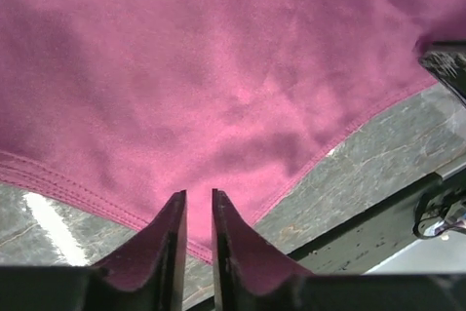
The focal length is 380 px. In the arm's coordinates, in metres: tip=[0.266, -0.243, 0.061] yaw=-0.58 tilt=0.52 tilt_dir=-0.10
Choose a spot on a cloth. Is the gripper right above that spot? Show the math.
Cloth: pixel (104, 65)
Spot straight below the gripper: (149, 130)
Error right in the picture ~ -0.017 m
Error up in the picture ~ 0.039 m
Picture right, in the arm's axes = (cos(yaw), sin(yaw)) = (cos(-0.58), sin(-0.58)) = (0.836, -0.548)
Picture up, in the arm's axes = (-sin(yaw), cos(yaw)) = (0.548, 0.836)
Move = error right * picture right + error up * picture up = -0.017 * (0.836, -0.548) + 0.039 * (0.548, 0.836) = (0.007, 0.042) m
New position = tip + move = (0.266, -0.243) + (0.007, 0.042) = (0.273, -0.201) m
Length of the move = sqrt(0.007**2 + 0.042**2) = 0.043 m
Lined up (within 0.02 m)? 0.043 >= 0.02, so no
